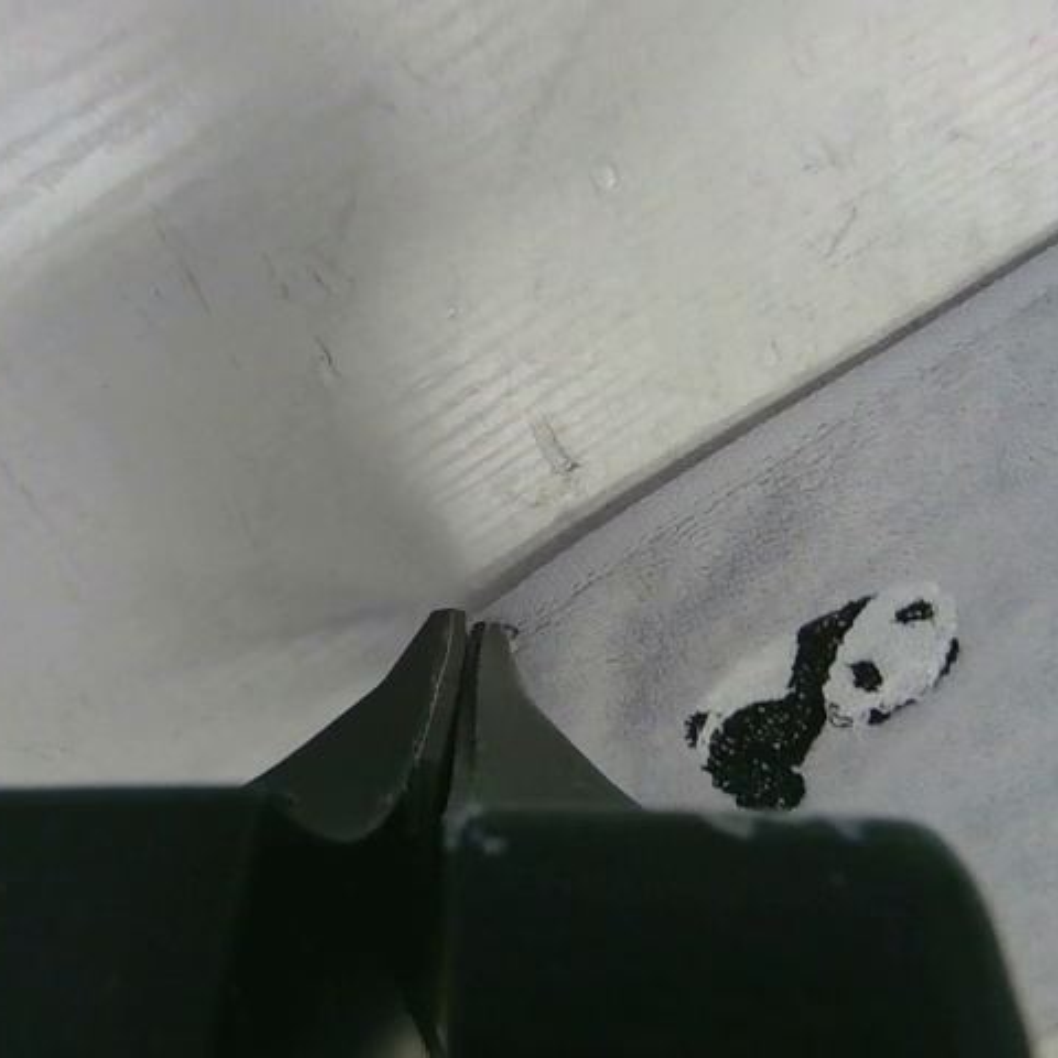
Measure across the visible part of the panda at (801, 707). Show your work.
True size ~ 6.1 cm
Edges: (714, 784), (938, 589)
Size in the image = sqrt((938 - 714)**2 + (784 - 589)**2) = 297 px
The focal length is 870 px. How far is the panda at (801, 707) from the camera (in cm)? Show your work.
Distance = focal length * true size / size in the image = 870 * 6.1 / 297 = 17.9 cm
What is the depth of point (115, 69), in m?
0.112
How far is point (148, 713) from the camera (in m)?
0.155
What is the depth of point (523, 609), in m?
0.161
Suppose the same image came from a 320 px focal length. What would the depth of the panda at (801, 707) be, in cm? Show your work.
Distance = focal length * true size / size in the image = 320 * 6.1 / 297 = 6.6 cm
